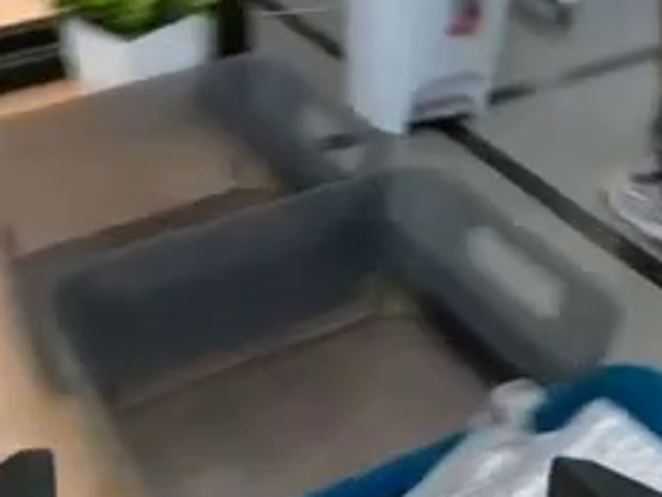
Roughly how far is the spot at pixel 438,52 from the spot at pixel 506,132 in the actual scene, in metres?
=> 0.289 metres
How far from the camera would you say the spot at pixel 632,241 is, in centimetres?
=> 202.8 centimetres
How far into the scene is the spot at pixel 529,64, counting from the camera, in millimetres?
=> 2705 millimetres
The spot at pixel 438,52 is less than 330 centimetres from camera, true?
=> Yes
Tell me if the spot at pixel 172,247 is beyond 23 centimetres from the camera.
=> Yes
